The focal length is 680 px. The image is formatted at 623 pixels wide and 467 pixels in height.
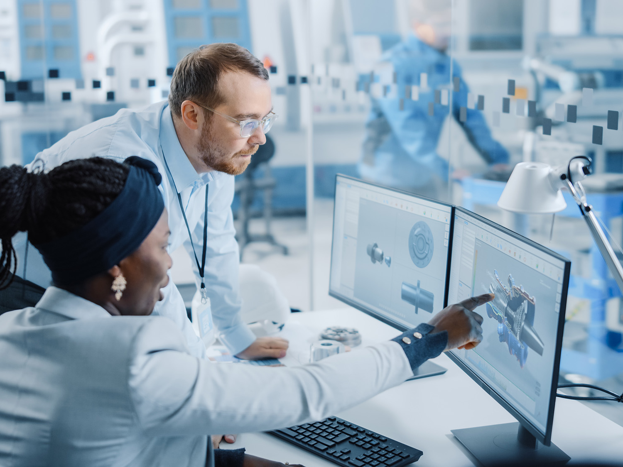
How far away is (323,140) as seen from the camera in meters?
4.12

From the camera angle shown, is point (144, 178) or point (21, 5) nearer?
point (144, 178)

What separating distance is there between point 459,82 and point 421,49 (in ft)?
2.25

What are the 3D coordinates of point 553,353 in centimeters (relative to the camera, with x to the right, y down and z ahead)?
(38, 19, 104)

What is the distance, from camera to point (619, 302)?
2802 mm

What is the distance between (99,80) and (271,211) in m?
1.68

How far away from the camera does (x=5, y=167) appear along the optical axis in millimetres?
968

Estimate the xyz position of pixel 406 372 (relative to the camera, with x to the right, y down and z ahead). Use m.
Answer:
(0.15, 0.22, 1.04)

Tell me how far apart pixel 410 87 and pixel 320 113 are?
76 cm

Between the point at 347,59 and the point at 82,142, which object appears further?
the point at 347,59

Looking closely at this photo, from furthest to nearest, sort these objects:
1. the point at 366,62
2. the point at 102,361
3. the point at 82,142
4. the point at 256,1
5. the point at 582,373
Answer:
the point at 256,1
the point at 366,62
the point at 582,373
the point at 82,142
the point at 102,361

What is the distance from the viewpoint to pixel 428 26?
3.21 metres

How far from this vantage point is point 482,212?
12.5ft

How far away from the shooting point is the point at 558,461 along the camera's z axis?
1190 millimetres

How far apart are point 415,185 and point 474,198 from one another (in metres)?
0.42

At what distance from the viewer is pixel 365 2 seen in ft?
12.4

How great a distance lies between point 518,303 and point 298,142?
12.3 ft

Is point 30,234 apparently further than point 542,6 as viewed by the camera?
No

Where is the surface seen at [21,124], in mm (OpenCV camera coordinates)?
(-1454, -546, 3459)

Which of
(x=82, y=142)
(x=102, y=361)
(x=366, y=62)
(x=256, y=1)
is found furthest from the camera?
(x=256, y=1)

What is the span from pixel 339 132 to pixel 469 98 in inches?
63.9

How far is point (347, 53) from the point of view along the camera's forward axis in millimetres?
3538

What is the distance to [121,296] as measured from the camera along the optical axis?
0.99m
